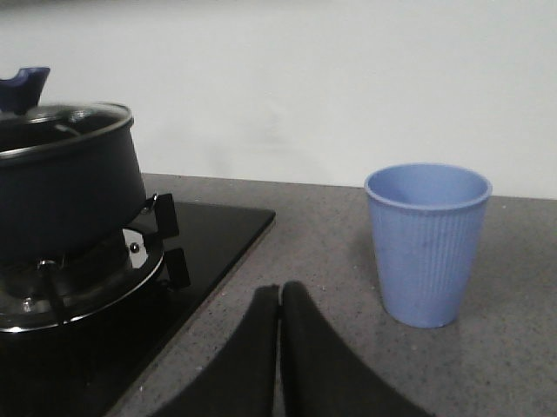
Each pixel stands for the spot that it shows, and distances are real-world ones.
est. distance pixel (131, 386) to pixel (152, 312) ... 7.3cm
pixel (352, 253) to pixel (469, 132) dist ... 21.0cm
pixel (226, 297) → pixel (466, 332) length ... 19.3cm
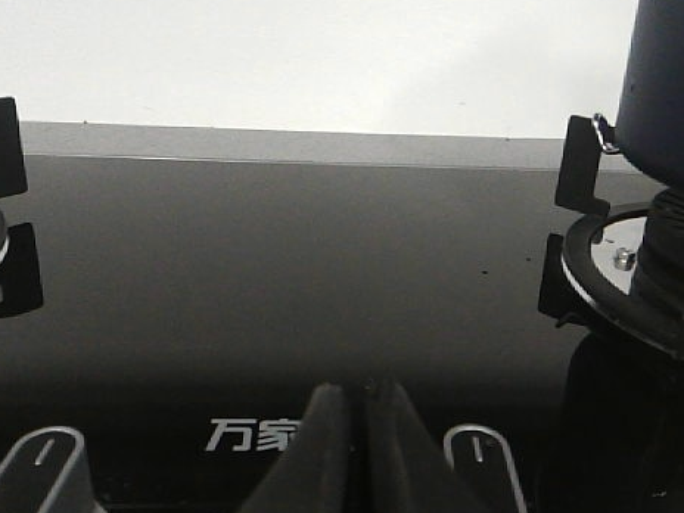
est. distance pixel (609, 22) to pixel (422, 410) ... 39.4cm
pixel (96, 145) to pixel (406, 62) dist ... 23.2cm
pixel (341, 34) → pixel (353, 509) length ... 46.4cm
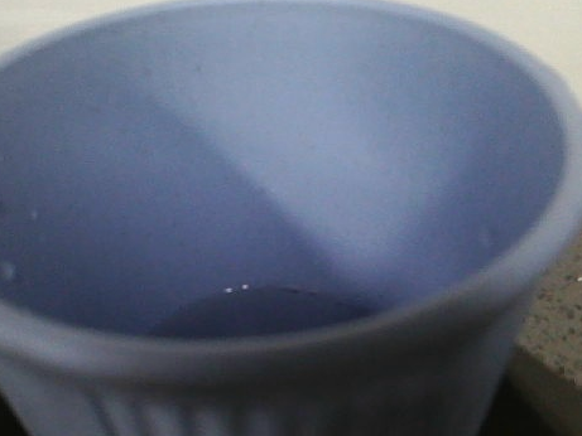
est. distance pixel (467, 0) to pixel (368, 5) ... 18.4cm
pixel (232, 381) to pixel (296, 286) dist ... 8.5cm
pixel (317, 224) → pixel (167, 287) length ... 3.4cm
